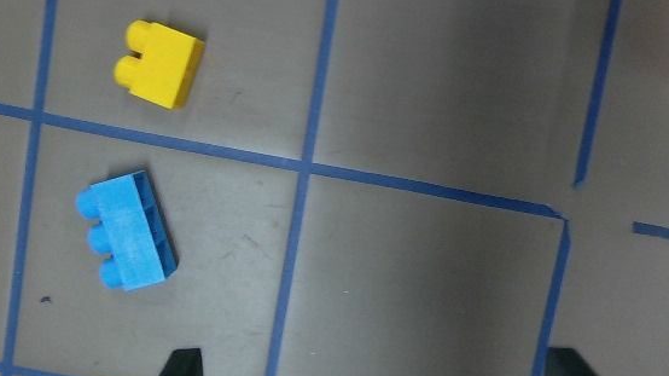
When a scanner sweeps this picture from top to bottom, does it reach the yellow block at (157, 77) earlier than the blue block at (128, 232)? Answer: Yes
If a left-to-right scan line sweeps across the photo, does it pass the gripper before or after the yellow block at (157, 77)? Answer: After
